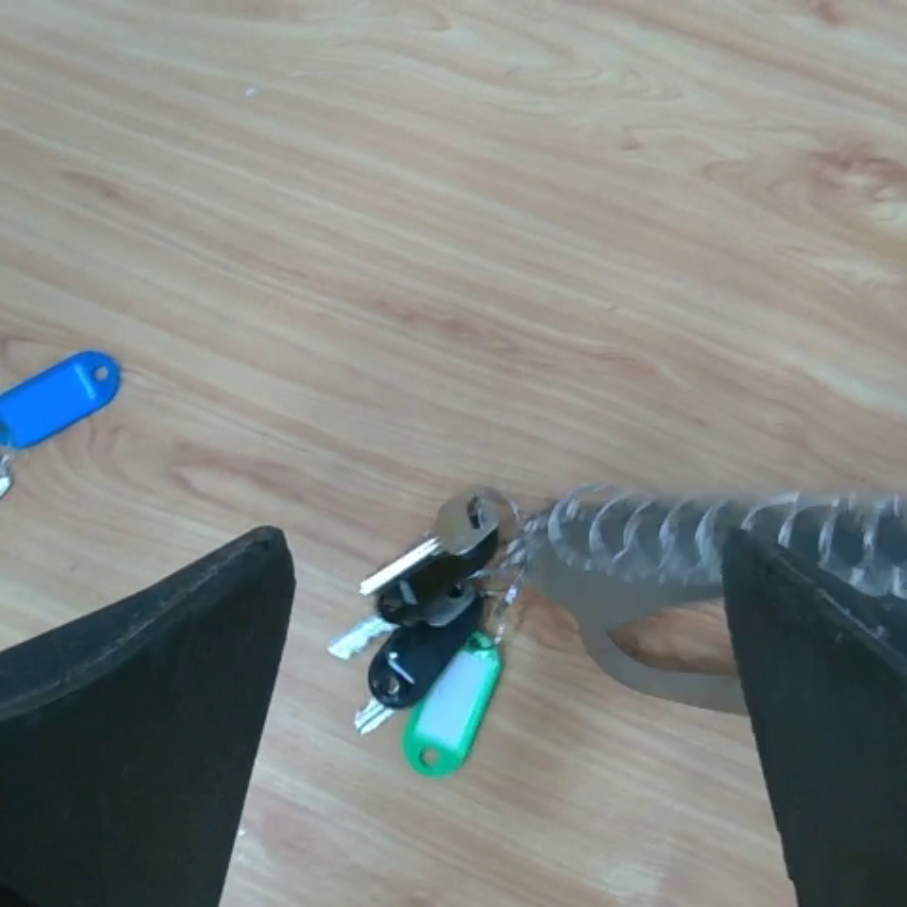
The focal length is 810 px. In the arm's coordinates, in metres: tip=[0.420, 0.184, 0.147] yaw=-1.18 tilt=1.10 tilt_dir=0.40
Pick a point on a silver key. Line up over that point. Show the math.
Silver key: at (469, 514)
Where the gripper would land: (510, 587)
Error right in the picture ≈ -0.013 m
Error up in the picture ≈ 0.024 m
Picture right, in the arm's axes = (cos(yaw), sin(yaw)) = (cos(-1.18), sin(-1.18)) = (0.381, -0.925)
Picture up, in the arm's axes = (-sin(yaw), cos(yaw)) = (0.925, 0.381)
Move = error right × picture right + error up × picture up = -0.013 × (0.381, -0.925) + 0.024 × (0.925, 0.381) = (0.017, 0.021) m
Target = tip + move = (0.420, 0.184) + (0.017, 0.021) = (0.437, 0.205) m
Length of the move = √(0.017² + 0.021²) = 0.027 m
Lined up before the move (within 0.02 m)? 0.027 ≥ 0.02, so no
